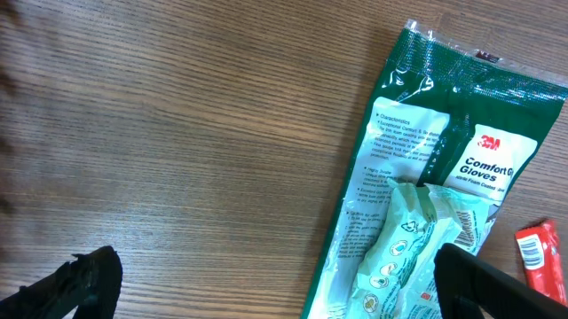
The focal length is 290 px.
A graduated filter darkens the photo progressively toward its top edge. Which of the red packet at (537, 238) or the pale green packet at (393, 292) gets darkened more?
the red packet
Between the claim that the pale green packet at (393, 292) is further left than the red packet at (537, 238) and the claim that the red packet at (537, 238) is further left than the pale green packet at (393, 292), which is mistaken, the second claim or the first claim?
the second claim
Scanning this image left to right, as in English, would you reach the red packet at (537, 238) after or before the centre?
after
